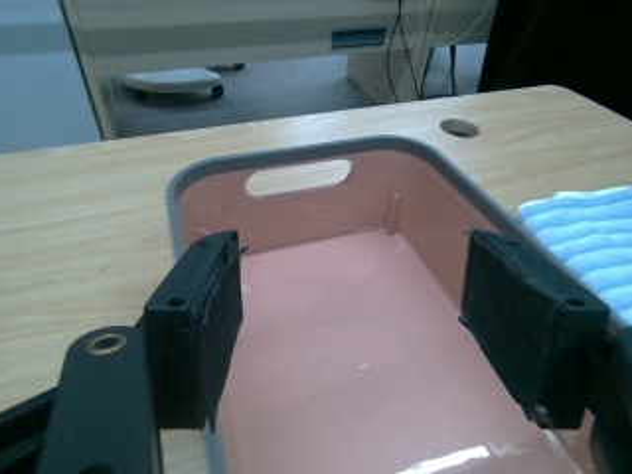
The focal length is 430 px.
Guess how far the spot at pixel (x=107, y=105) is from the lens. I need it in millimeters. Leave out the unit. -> 1427
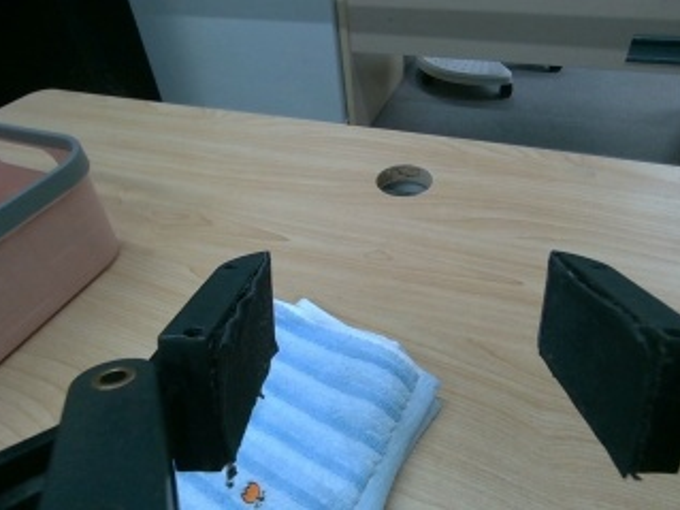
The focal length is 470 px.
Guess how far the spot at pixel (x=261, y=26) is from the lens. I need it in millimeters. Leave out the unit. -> 1433
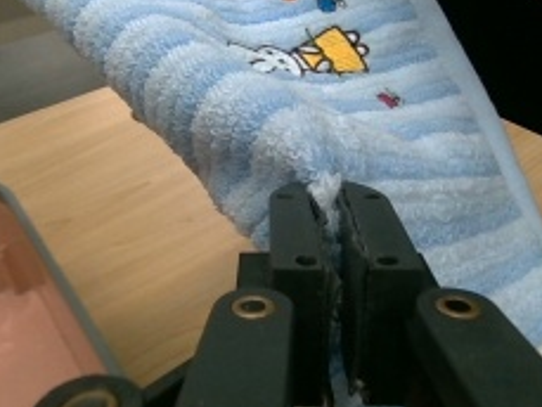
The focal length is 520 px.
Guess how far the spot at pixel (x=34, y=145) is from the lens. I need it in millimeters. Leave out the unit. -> 487
